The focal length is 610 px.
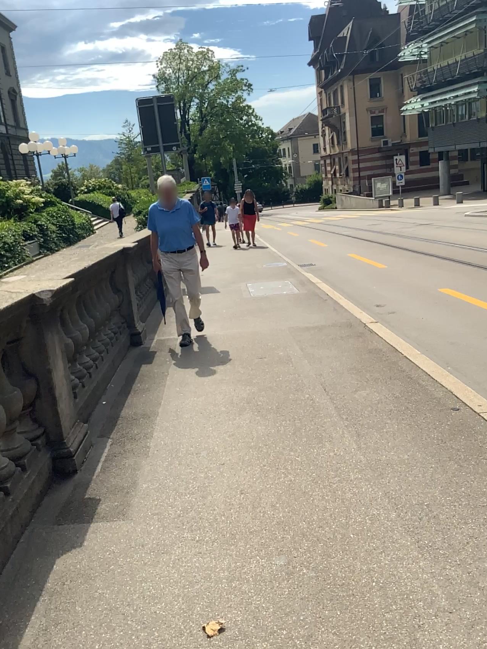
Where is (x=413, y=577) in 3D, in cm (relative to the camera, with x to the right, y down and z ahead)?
(63, 94, 230)

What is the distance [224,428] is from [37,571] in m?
1.62

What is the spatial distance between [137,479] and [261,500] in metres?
0.72

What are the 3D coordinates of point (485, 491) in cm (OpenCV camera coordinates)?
(112, 77, 286)

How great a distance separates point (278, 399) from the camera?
4355 millimetres

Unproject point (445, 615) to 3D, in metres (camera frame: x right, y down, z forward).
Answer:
(0.68, 0.98, 2.09)

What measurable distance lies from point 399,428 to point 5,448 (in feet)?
7.23

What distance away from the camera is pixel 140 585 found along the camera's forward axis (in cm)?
236

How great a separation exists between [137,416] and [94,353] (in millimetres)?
916

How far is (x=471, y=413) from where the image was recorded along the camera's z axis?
3749 mm

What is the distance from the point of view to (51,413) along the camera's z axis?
347 cm

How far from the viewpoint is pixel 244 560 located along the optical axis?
249 centimetres

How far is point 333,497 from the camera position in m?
2.95

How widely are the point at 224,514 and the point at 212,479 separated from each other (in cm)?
37

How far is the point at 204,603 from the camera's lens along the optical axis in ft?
7.34

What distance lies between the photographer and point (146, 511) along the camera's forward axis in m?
2.93

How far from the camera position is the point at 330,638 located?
6.66 ft

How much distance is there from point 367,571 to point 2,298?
1.99m
